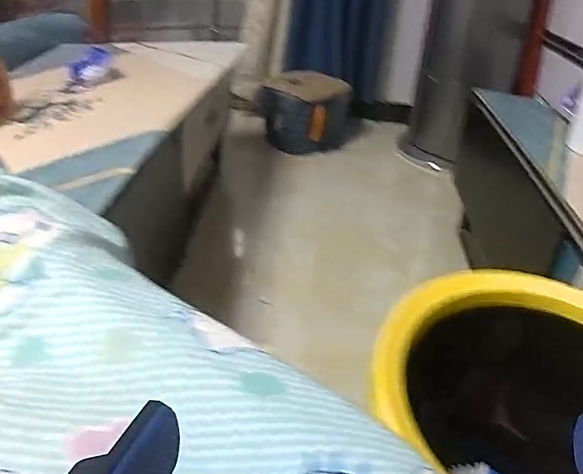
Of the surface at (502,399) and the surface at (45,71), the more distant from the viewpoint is the surface at (45,71).
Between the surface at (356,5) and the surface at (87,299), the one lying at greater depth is the surface at (356,5).
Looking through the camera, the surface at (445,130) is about 1.75 meters away.
